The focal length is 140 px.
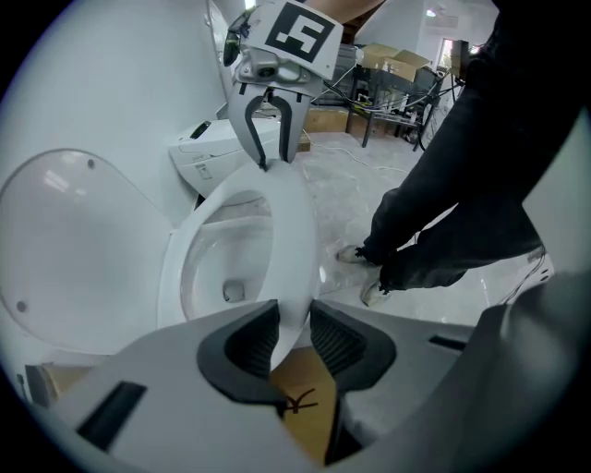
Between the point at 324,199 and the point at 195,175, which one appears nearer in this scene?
the point at 195,175

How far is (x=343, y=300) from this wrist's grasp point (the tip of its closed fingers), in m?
0.68

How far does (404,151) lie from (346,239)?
1667 mm

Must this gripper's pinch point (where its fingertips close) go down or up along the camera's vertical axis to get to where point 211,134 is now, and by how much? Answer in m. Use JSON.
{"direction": "up", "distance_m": 0.580}

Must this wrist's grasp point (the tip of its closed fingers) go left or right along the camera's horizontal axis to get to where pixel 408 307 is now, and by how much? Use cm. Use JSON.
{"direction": "right", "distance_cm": 64.9}

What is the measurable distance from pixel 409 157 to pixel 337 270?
68.70 inches

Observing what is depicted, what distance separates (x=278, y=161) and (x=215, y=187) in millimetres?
758

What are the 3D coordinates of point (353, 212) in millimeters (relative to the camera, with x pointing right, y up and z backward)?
(402, 149, -903)

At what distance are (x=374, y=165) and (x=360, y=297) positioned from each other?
1.21 meters

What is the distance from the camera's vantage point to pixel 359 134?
152.1 cm

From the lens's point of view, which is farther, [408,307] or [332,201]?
[332,201]

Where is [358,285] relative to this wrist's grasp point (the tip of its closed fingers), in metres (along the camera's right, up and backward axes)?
(0.347, -0.225, -0.595)

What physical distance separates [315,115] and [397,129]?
1.32 m

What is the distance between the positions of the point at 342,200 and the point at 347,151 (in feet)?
2.50

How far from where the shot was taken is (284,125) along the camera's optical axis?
0.512 ft

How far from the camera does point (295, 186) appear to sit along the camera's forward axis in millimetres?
157

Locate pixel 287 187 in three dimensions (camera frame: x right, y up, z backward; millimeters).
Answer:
(-8, 57, -160)

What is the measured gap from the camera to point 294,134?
0.531ft

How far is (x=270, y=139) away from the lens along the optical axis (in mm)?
656

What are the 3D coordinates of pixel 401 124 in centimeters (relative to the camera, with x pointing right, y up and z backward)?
(123.4, 128.0, -111.5)

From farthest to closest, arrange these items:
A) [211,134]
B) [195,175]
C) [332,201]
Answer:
[332,201] > [195,175] > [211,134]

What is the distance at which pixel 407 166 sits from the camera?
1.19m

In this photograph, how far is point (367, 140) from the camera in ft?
4.18

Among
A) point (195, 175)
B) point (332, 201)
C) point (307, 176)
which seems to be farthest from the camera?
point (307, 176)

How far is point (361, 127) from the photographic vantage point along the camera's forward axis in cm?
147.0

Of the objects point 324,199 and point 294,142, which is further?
point 324,199

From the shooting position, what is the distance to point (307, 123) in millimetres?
1417
